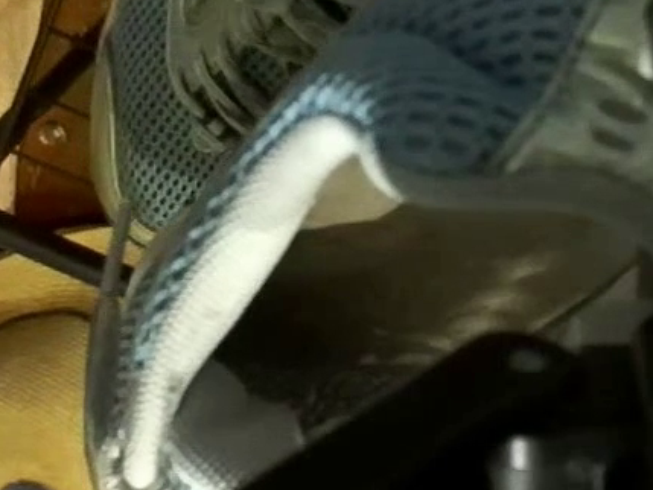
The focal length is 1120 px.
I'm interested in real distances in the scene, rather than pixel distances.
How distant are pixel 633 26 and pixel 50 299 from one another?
30.59 inches

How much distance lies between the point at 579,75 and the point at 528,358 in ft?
0.121

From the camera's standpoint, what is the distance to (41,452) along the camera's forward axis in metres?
0.832

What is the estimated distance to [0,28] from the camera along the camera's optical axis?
0.790 meters

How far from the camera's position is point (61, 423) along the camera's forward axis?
2.694 feet

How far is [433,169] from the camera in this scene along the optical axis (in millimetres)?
131

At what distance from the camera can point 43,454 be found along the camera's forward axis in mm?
832

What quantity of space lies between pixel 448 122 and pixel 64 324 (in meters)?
0.760

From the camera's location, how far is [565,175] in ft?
0.425

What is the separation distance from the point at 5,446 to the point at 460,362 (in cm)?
77.2

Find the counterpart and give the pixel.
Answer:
(184, 44)

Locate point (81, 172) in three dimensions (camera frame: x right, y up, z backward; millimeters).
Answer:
(-175, 54, -851)

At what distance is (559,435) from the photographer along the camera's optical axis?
0.385 ft

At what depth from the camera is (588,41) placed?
5.28 inches

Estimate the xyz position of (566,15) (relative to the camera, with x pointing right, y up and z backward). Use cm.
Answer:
(3.0, 2.9, -13.6)
